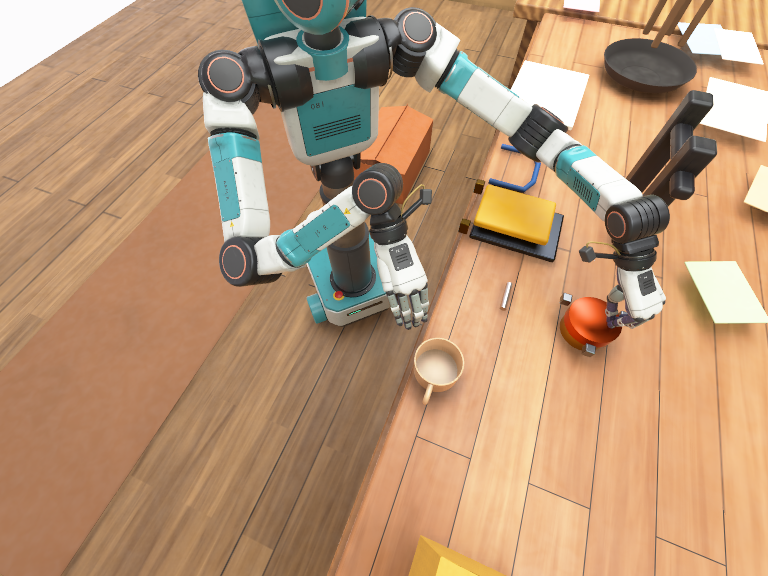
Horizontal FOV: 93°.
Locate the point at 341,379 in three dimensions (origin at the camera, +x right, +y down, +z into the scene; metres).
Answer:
(-0.182, 0.391, 1.573)

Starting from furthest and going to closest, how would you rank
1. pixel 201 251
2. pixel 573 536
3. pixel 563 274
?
pixel 201 251, pixel 563 274, pixel 573 536

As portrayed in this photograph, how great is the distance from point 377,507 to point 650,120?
140.5 cm

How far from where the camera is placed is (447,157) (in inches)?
89.09

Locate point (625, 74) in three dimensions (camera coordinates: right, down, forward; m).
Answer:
(0.872, -0.771, 1.327)

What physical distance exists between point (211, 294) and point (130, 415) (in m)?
0.597

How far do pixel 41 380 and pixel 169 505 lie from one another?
0.824 m

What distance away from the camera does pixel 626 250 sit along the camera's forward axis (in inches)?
25.24

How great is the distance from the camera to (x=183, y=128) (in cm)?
243.0

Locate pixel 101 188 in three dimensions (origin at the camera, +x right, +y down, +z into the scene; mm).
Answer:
(-1660, -585, 2160)

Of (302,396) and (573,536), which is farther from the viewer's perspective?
(302,396)

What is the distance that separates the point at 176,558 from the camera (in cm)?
126.5

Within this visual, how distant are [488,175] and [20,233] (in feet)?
8.059

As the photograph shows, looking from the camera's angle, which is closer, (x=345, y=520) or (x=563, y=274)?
(x=563, y=274)

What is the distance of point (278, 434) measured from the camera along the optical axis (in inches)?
57.63

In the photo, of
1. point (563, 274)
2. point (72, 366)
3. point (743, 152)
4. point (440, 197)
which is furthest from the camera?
point (440, 197)

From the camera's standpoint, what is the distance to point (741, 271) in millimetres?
853

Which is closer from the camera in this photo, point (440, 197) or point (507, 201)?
point (507, 201)

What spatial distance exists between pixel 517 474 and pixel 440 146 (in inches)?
80.60

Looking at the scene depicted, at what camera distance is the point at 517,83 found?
3.994 ft

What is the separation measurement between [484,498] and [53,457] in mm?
1666

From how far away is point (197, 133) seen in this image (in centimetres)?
240.3

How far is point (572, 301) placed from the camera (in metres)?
0.872
